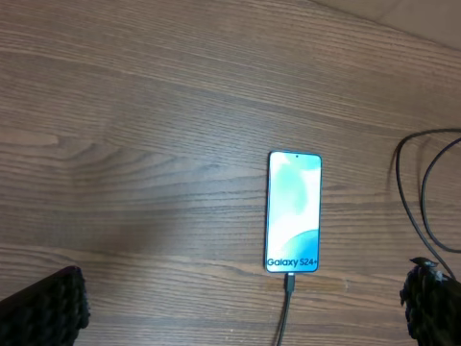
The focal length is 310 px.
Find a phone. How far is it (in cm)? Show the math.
Location: (295, 167)
Opposite edges: (291, 271), (296, 152)
Size in the image = √((296 - 291)² + (271 - 152)²) = 119 px
Real size ≈ 15.5 cm
Distance from the camera = focal length × real size / size in the image = 310 × 15.5 / 119 = 40.4 cm
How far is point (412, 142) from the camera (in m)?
0.480
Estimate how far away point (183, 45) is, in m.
0.394
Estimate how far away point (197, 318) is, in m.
0.380
